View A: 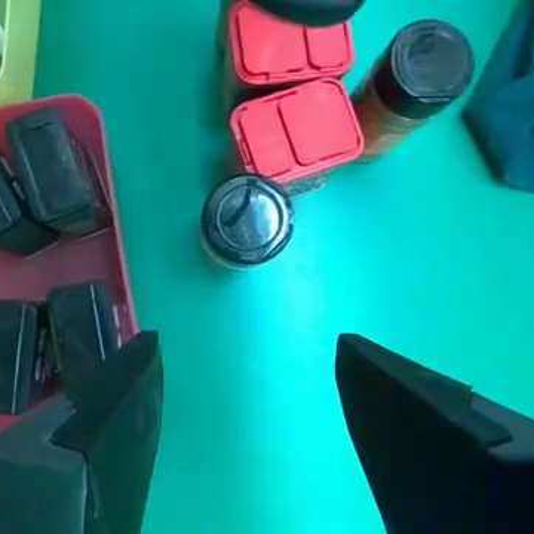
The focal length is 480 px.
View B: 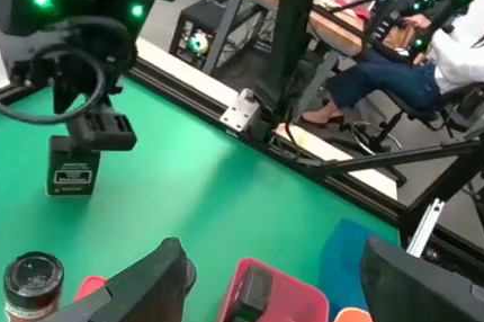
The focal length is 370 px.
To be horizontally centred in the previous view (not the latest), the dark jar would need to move left.
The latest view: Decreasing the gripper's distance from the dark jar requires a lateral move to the left.
